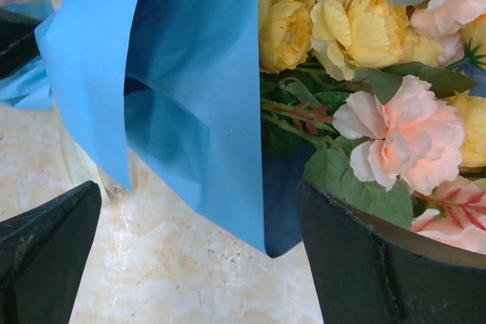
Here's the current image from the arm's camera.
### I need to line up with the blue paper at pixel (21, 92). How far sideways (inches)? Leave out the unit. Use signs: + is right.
-6.9

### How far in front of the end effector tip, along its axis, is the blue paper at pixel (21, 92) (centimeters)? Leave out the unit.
16.5

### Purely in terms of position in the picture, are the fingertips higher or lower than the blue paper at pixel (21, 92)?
lower

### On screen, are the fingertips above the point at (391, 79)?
no

